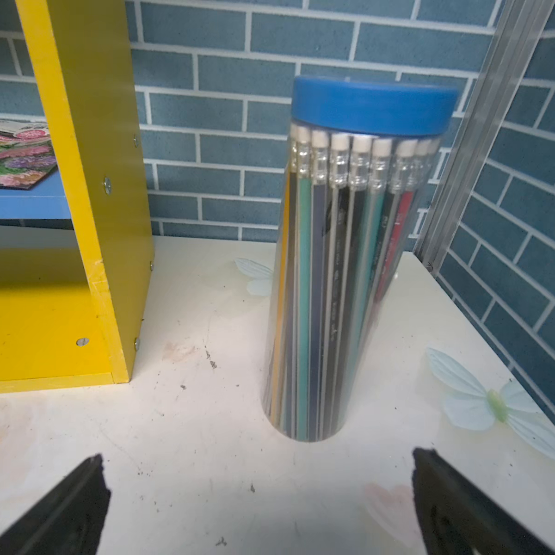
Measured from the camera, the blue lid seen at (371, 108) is 0.112 metres away.
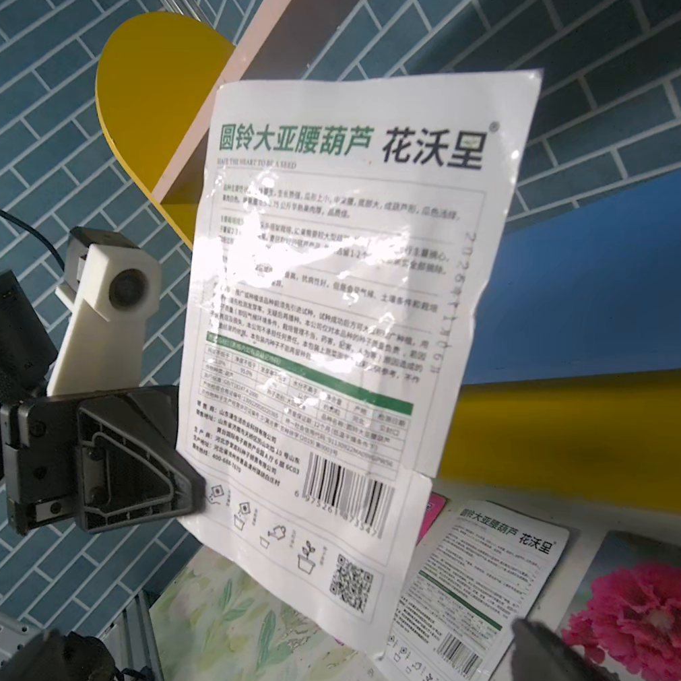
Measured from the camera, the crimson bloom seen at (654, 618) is 0.290 metres away.
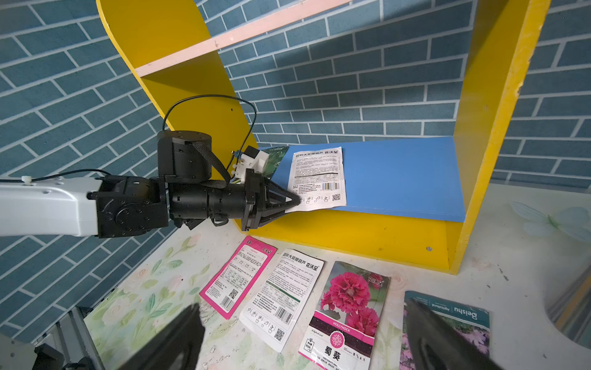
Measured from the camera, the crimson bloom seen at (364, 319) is 0.362 metres away.
